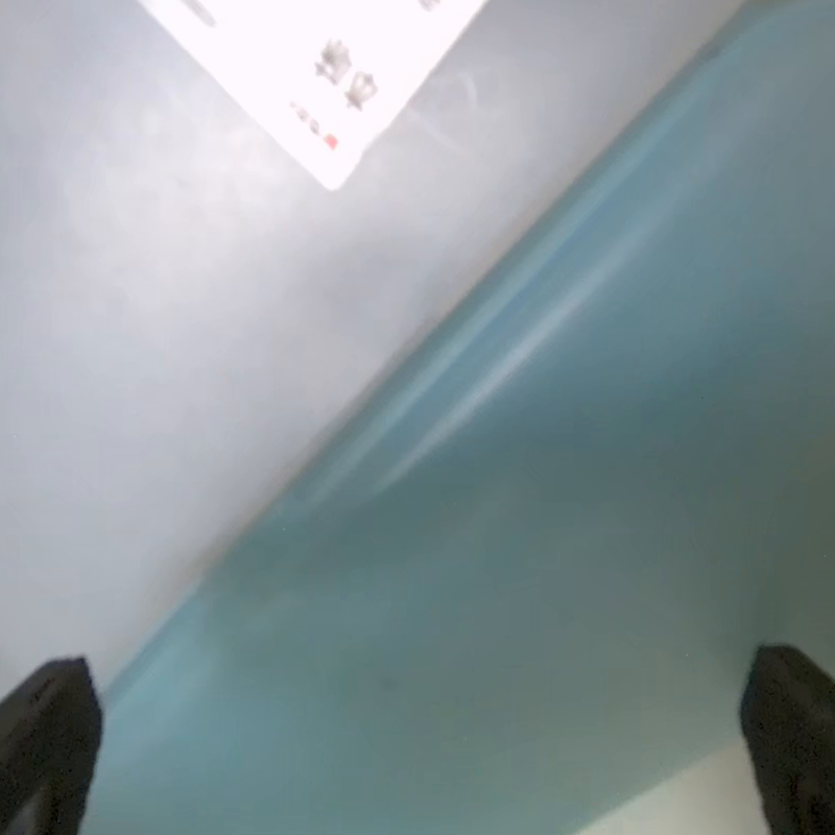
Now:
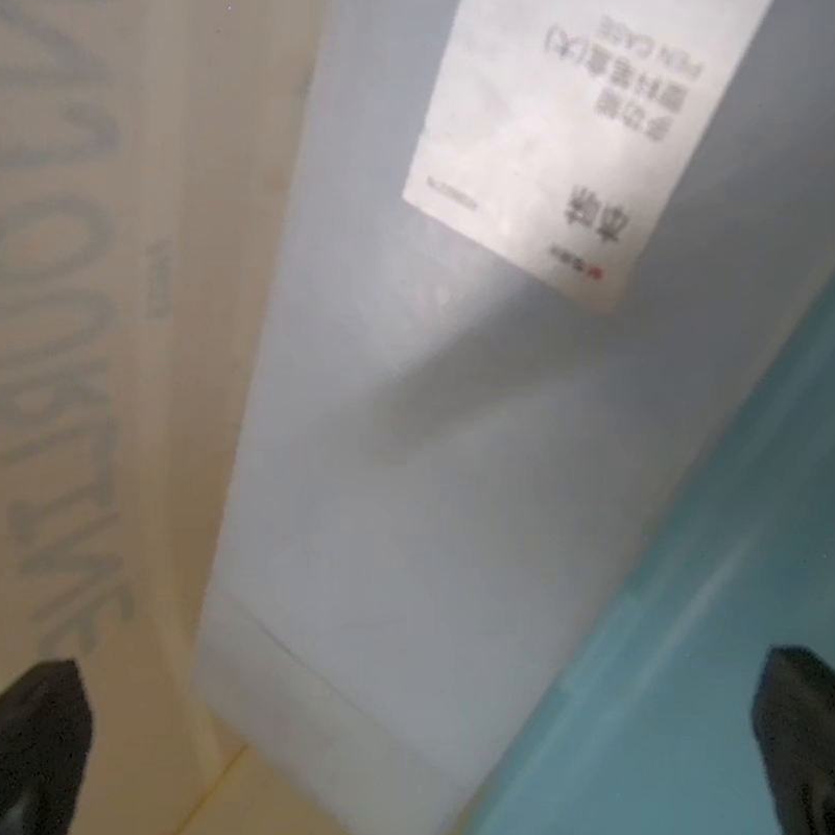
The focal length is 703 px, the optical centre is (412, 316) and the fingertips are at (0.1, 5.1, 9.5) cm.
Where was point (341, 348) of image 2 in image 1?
[5, 155]
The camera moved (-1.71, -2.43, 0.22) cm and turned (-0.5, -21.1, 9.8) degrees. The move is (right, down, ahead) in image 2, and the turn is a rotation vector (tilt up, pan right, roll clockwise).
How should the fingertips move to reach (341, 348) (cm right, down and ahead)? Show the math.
Match in image 1: (5, 155)
Lens distortion: small, but non-square pixels can throw off triangulation
Depth by eye: about 13.1 cm
Right of the camera = (x - centre x) * depth / focal length = (341 - 412) * 13.1 / 703 = -1.3 cm
Down from the camera = (y - centre y) * depth / focal length = (348 - 316) * 13.1 / 703 = 0.6 cm
Offset = (right, down, depth) - fingertips = (-1.3, 0.6, 13.1) - (0.1, 5.1, 9.5) = (-1.4, -4.5, 3.6) cm
Between the fingers? no
